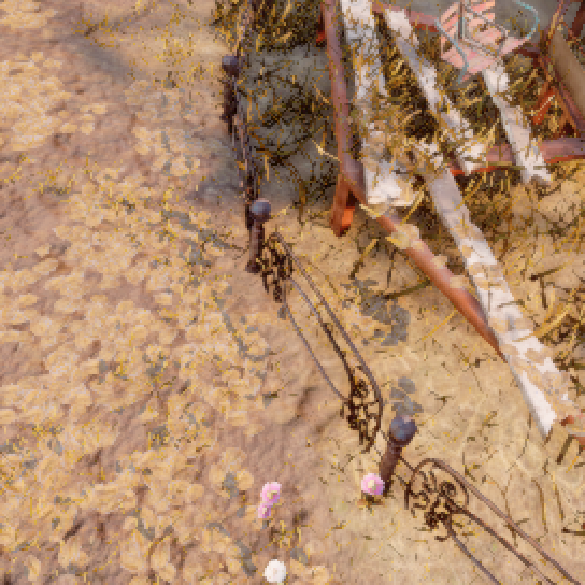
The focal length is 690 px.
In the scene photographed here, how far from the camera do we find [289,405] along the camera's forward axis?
5.12m

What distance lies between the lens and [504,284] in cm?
501

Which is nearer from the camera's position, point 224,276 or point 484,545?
point 484,545

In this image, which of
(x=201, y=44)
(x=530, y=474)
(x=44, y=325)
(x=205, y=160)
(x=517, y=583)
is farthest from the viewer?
(x=201, y=44)

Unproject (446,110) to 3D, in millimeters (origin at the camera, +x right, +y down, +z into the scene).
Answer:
(1452, -1716, 6188)

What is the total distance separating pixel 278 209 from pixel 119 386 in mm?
2054

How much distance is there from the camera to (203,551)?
14.7ft

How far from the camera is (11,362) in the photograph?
517cm

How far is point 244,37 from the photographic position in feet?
24.8

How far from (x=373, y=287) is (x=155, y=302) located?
1.71 meters

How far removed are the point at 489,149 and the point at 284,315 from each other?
2.28m

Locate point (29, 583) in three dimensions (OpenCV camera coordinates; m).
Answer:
(-1.33, 1.48, 4.36)

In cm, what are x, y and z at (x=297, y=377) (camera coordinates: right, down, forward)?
(8, 57, 526)

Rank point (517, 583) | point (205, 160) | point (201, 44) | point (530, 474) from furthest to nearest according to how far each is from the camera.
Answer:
1. point (201, 44)
2. point (205, 160)
3. point (530, 474)
4. point (517, 583)

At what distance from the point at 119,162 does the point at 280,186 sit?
4.82 feet

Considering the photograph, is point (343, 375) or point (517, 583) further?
point (343, 375)

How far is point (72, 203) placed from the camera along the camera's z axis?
607 cm

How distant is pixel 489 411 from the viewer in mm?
5199

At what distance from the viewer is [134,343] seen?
17.4 ft

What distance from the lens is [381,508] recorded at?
186 inches

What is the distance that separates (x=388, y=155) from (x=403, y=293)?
46.6 inches

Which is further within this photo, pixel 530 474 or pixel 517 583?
pixel 530 474

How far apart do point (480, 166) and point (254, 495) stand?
322cm
